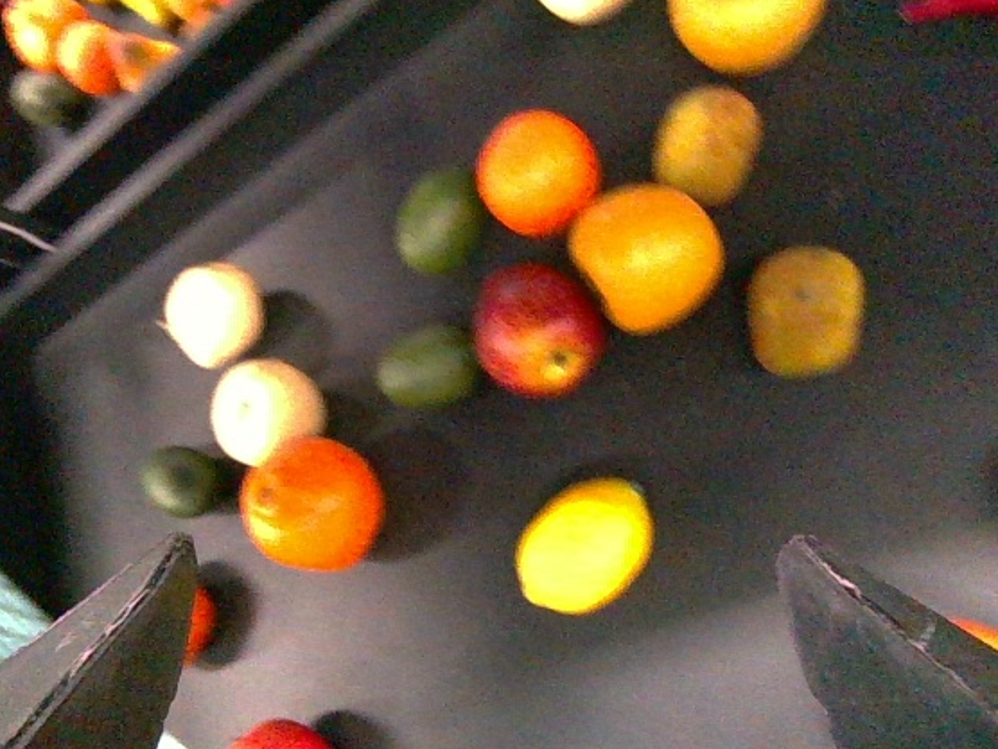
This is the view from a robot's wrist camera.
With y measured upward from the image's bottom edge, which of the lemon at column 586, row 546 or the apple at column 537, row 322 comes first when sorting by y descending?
the apple
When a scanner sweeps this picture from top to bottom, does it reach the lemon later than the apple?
yes
